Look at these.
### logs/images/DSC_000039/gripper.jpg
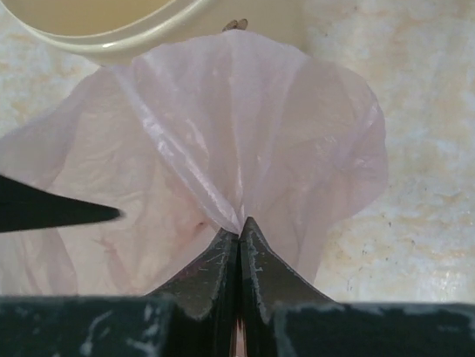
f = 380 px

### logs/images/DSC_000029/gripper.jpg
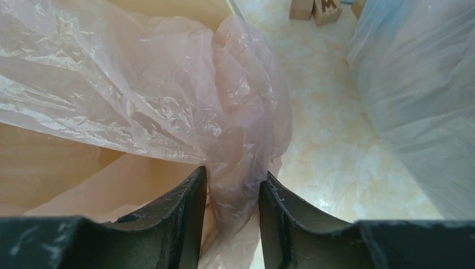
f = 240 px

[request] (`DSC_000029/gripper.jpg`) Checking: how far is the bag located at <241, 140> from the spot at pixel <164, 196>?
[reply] around 2.0 inches
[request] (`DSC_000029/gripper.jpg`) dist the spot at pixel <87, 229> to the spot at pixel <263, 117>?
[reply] around 4.2 inches
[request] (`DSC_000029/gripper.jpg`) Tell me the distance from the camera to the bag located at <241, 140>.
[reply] around 5.0 inches
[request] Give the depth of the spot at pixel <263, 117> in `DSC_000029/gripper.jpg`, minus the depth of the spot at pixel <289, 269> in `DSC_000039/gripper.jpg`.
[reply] 1.6 inches
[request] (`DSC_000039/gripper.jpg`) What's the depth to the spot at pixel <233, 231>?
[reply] around 5.0 inches
